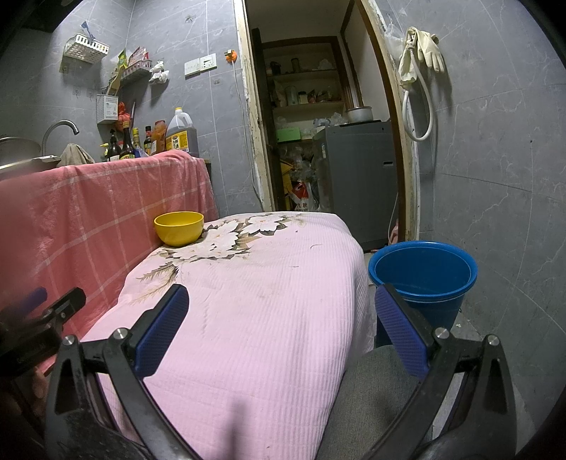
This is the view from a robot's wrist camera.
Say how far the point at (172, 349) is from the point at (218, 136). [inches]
36.0
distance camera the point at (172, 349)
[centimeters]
19.2
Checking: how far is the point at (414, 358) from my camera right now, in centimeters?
6.0
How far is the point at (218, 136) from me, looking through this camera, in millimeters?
909
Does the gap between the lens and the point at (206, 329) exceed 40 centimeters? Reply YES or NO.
NO
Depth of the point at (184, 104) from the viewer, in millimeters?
871
